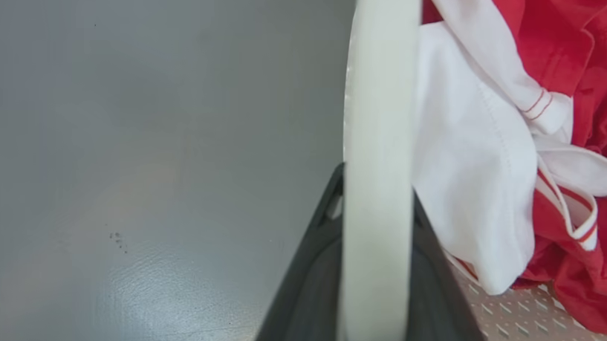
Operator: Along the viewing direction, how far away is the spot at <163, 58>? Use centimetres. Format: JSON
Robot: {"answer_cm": 26.2}
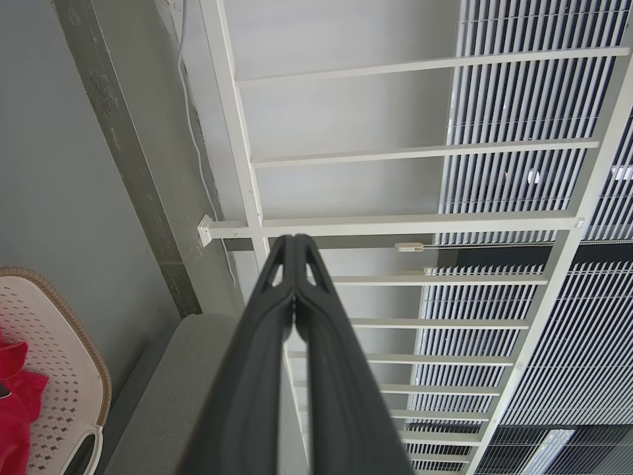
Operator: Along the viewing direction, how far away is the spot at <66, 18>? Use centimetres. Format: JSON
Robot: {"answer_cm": 48.4}
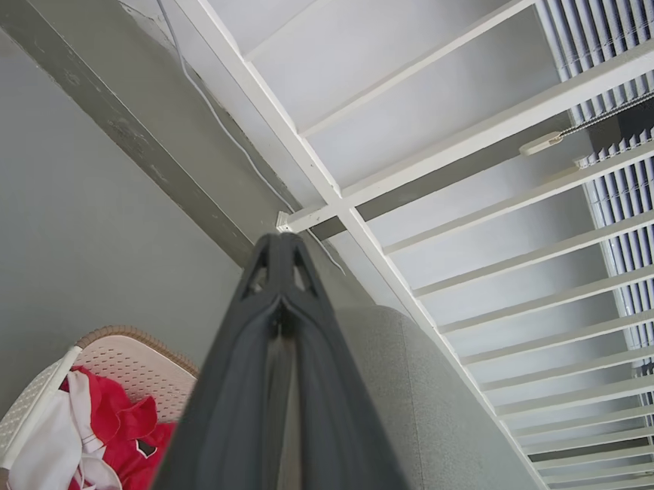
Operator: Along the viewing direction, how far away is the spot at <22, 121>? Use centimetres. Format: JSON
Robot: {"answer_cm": 48.0}
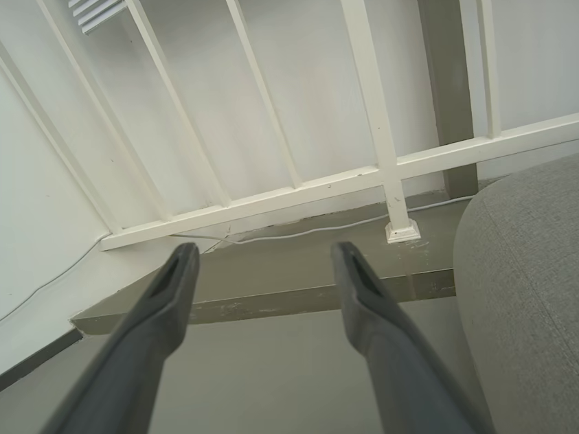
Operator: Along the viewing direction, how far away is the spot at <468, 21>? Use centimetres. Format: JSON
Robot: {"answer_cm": 75.4}
